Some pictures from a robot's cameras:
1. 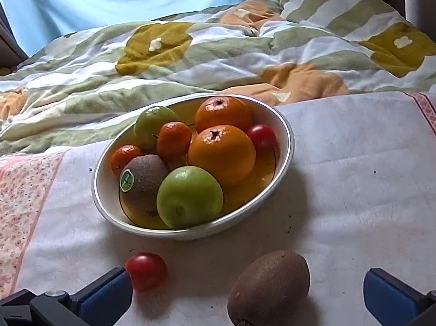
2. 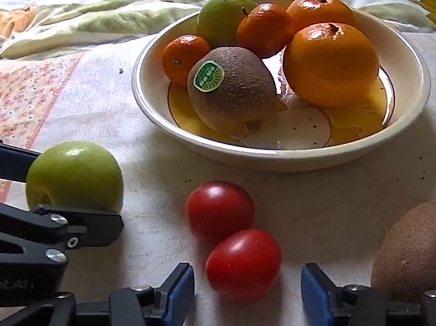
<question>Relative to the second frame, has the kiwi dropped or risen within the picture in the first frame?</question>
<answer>Dropped</answer>
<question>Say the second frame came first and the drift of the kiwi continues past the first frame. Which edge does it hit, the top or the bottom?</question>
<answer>The bottom</answer>
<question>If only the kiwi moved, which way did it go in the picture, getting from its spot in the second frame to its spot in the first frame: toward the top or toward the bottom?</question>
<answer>Toward the bottom</answer>
